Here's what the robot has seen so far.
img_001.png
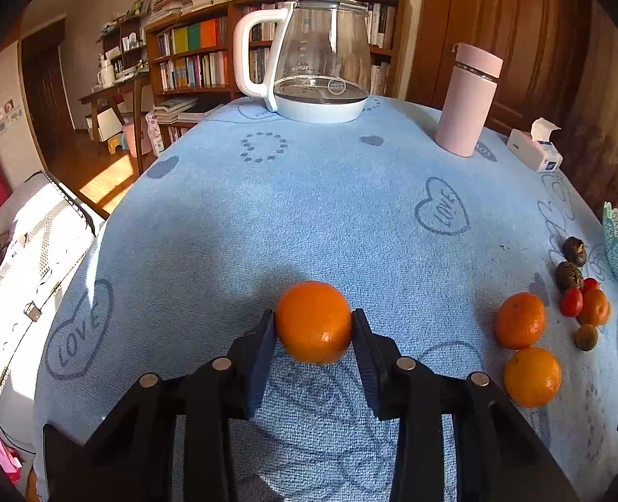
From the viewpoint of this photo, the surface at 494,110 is 804 mm away.
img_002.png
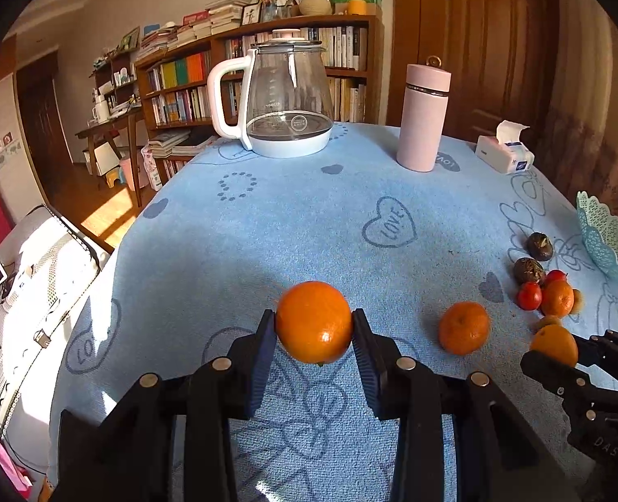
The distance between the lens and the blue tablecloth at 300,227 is 249 mm.
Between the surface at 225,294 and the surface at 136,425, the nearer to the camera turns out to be the surface at 136,425.
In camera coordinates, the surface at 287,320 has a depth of 107 mm.
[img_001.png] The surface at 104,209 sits 1335 mm from the camera.
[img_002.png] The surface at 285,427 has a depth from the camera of 121 mm.
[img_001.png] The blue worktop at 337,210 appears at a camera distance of 194 mm.
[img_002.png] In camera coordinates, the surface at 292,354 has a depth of 107 mm.
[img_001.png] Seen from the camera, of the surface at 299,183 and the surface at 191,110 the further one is the surface at 191,110.
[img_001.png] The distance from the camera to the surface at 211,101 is 1425 mm.
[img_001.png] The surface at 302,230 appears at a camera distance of 178 mm.
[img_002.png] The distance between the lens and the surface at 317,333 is 101 mm.
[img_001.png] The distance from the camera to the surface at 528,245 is 187 mm.
